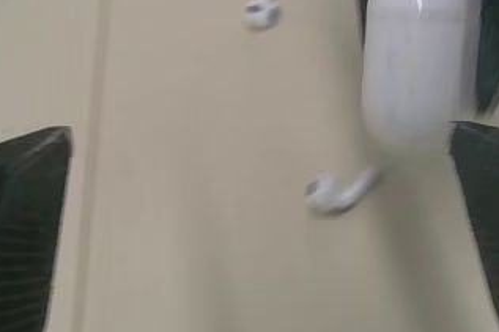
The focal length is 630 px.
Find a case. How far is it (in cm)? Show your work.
Pixel: (421, 47)
Opposite edges: (363, 44), (476, 53)
Size in pixels = √((476 - 363)² + (53 - 44)²) = 113 px
Real size ≈ 2.4 cm
Distance = focal length × real size / size in pixels = 630 × 2.4 / 113 = 13.4 cm
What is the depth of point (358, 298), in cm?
21.9
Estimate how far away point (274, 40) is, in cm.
31.6
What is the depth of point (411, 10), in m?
0.131
